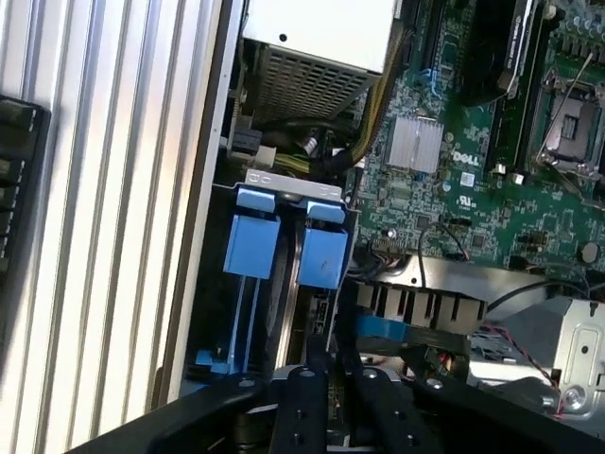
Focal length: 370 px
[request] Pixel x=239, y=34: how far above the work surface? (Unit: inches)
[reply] It's 6.8 inches up.
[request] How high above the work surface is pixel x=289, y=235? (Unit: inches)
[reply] Its height is 5.8 inches.
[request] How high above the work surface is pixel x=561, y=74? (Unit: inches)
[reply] Its height is 1.3 inches.
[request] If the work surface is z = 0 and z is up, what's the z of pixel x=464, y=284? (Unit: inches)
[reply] Its height is 0.9 inches.
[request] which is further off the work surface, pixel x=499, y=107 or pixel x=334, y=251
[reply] Pixel x=334, y=251 is higher.
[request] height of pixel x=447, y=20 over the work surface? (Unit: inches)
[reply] Its height is 1.1 inches.
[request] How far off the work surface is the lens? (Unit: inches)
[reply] The camera is at 13.1 inches.
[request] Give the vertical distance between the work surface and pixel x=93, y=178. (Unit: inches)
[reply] It's 0.0 inches up.
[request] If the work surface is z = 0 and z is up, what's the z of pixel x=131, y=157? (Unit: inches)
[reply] It's 0.0 inches up.
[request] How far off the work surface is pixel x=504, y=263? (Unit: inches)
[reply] It's 1.4 inches up.
